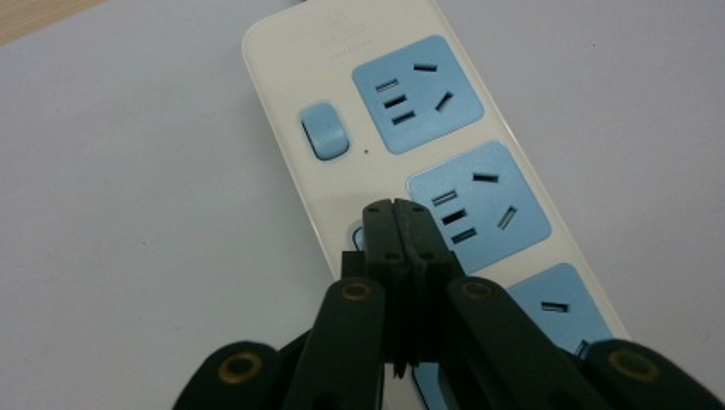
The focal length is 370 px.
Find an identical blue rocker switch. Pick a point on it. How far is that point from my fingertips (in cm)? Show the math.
Where the fingertips would meet: pixel (394, 229), depth ≈ 11.4 cm
Identical blue rocker switch: pixel (325, 130), depth ≈ 11.8 cm
Forward = object depth - fingertip depth = 11.8 - 11.4 = 0.4 cm
Right of the fingertips ≈ -2.1 cm
Down from the fingertips ≈ -3.1 cm
Distance = √(forward² + right² + down²) = √(0.4² + (-2.1)² + (-3.1)²) = 3.8 cm
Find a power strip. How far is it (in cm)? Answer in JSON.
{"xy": [281, 128], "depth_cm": 12.1}
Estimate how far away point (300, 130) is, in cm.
12.1
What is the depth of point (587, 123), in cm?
15.0
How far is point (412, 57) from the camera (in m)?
0.124
